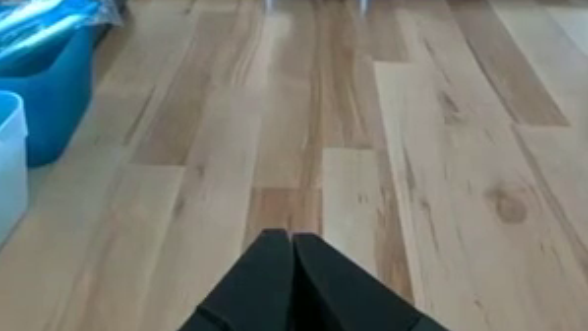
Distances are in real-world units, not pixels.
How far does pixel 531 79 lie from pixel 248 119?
0.776 ft

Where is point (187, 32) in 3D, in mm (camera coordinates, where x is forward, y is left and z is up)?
(599, 102, 126)

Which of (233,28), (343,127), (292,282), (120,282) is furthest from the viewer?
(233,28)

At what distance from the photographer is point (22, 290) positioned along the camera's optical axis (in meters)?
0.31

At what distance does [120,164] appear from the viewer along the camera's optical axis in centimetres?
41.0

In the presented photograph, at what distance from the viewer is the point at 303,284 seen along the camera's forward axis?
88 mm

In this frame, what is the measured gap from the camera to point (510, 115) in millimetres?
479

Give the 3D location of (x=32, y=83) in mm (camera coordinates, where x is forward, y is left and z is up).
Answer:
(362, 154, 48)

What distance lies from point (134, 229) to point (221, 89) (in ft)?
0.59

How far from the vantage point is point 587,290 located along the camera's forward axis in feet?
1.08

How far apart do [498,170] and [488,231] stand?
0.07 metres

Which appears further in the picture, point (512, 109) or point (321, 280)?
point (512, 109)

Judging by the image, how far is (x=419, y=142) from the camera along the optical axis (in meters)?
0.44

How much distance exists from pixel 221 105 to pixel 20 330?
0.24 meters

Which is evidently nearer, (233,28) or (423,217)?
(423,217)

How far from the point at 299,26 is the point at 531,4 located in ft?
0.82

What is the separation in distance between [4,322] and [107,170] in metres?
0.13

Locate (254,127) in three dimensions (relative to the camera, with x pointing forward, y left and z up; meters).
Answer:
(0.456, 0.029, 0.027)

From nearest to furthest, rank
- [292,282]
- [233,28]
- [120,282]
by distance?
[292,282] → [120,282] → [233,28]

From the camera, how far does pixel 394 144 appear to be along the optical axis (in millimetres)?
440

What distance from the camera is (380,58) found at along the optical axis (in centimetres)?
55.9

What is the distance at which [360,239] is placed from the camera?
0.36m

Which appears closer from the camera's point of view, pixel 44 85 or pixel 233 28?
pixel 44 85
